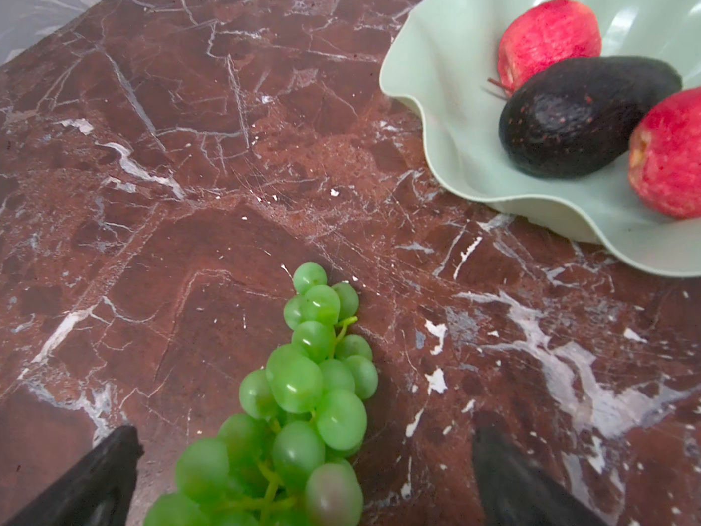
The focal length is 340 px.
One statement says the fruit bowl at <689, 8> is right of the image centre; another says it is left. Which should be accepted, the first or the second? the first
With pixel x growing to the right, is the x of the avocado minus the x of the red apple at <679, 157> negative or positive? negative
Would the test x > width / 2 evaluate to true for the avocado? yes
